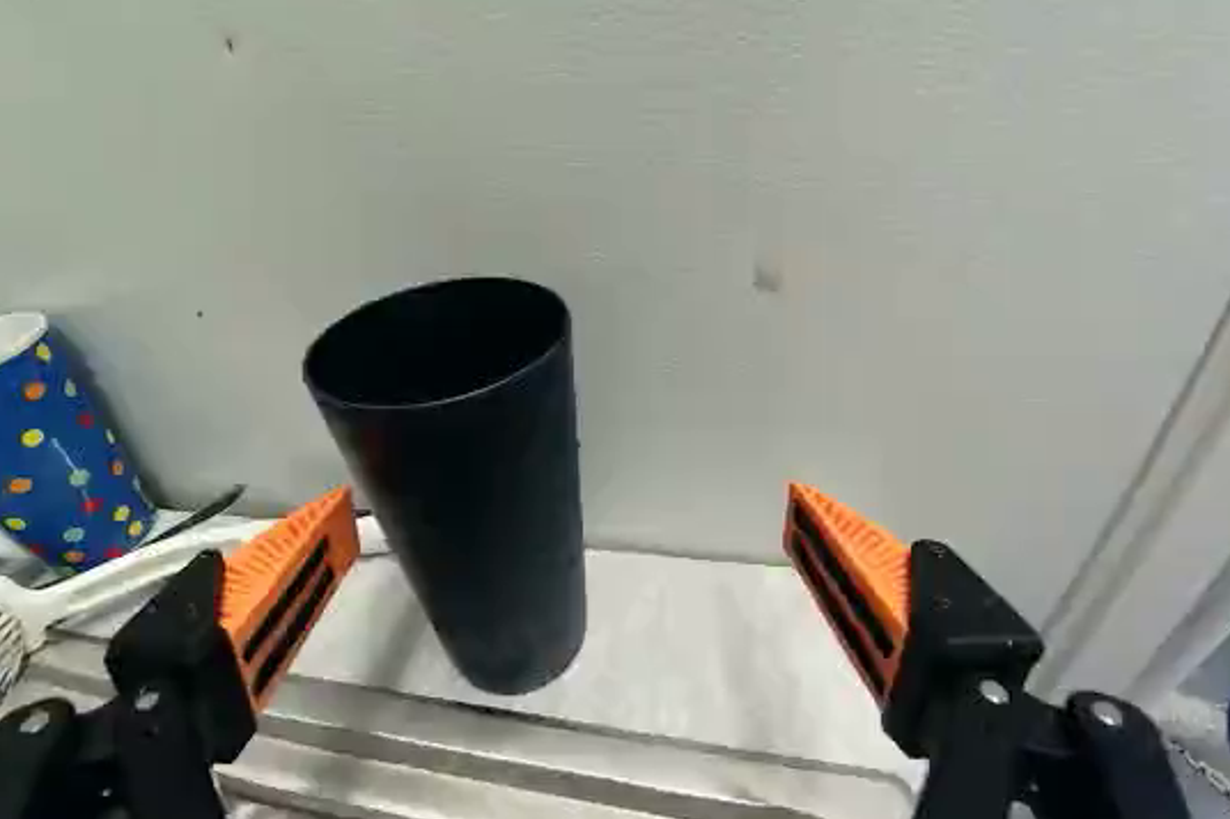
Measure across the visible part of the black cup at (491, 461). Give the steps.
True size ≈ 17.0 cm
Edge pixels: (409, 290), (580, 646)
Size in pixels = √((580 − 409)² + (646 − 290)²) = 395 px
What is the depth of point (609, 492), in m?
0.284
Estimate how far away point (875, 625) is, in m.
0.128
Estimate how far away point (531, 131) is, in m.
0.197
